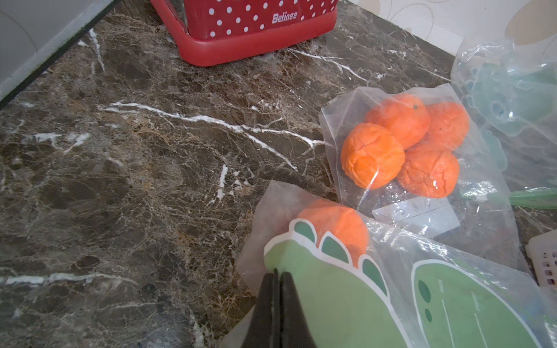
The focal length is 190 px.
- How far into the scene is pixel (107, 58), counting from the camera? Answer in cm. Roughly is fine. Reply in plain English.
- The camera is separated from pixel (107, 58) by 24 centimeters.
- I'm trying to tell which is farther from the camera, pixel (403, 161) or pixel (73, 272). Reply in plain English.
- When pixel (403, 161) and pixel (73, 272) are compared by camera distance, the farther is pixel (403, 161).
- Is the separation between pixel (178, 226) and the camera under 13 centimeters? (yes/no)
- no
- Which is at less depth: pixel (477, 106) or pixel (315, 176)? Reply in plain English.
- Comparing pixel (477, 106) and pixel (315, 176), the smaller distance from the camera belongs to pixel (315, 176).
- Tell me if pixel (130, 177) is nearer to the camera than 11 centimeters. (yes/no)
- no
